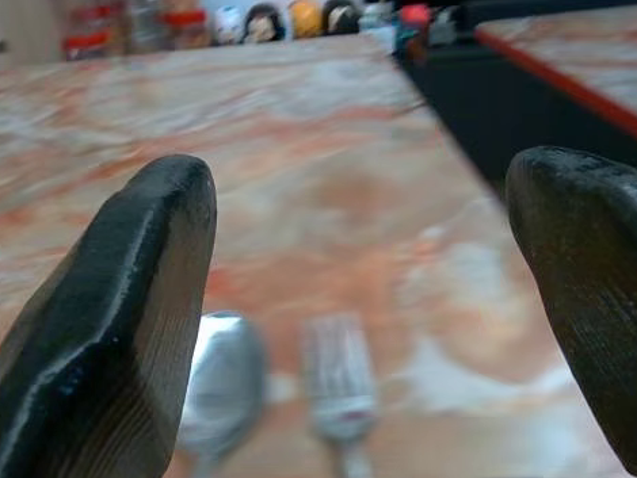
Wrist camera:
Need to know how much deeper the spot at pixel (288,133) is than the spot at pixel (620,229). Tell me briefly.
Just about 0.368 m.
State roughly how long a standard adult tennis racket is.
A standard adult tennis racket is about 27 inches (69 cm) long.
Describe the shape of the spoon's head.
The spoon's head is a rounded oval.
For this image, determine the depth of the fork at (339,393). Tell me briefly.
About 0.199 m.
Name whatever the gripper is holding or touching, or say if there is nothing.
Nothing
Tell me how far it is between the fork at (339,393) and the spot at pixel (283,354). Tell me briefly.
The distance is about 0.032 m.
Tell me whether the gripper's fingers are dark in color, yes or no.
Yes, they are dark.
